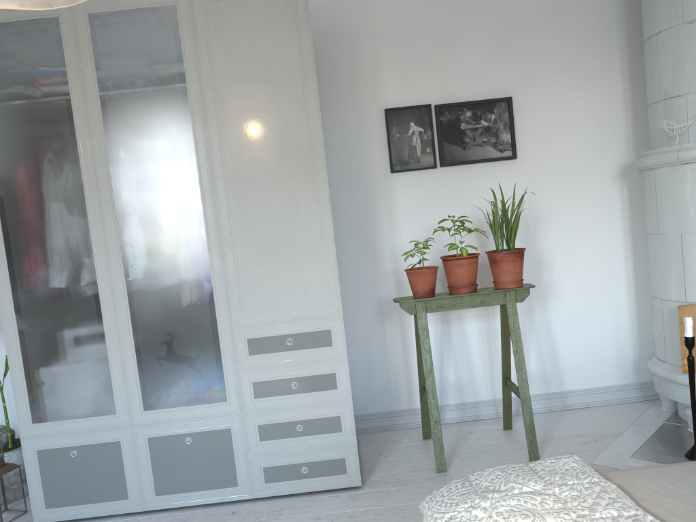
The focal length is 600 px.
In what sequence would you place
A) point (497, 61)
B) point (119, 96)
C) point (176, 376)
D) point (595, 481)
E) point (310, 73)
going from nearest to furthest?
point (595, 481)
point (310, 73)
point (497, 61)
point (176, 376)
point (119, 96)

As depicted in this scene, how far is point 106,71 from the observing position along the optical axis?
5244 mm

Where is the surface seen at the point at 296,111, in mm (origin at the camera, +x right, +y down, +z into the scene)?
(-213, -666, 2504)

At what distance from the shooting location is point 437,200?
129 inches

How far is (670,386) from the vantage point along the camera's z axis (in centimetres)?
290

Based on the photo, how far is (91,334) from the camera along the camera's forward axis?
511 cm

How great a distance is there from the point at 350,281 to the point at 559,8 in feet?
6.03

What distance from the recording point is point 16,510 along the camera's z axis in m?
2.73

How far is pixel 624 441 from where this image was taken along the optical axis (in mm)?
2828

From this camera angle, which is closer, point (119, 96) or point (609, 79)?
point (609, 79)

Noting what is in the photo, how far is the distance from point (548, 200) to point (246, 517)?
2.22 m

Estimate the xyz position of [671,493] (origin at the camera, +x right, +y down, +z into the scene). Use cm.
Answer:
(67, 46, 124)

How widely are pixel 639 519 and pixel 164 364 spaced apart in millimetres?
4477

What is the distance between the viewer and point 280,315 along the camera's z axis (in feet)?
8.43

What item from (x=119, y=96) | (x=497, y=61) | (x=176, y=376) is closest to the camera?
(x=497, y=61)

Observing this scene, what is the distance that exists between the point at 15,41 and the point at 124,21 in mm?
1045

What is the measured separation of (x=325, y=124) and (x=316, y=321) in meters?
1.20

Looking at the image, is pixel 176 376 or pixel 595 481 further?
pixel 176 376

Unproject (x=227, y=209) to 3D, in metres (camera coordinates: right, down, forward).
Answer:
(-0.51, -0.26, 2.52)

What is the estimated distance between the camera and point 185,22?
246 centimetres

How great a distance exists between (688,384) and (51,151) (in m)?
5.12

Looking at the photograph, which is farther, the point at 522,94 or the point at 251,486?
the point at 522,94

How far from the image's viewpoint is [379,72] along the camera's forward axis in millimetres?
3223
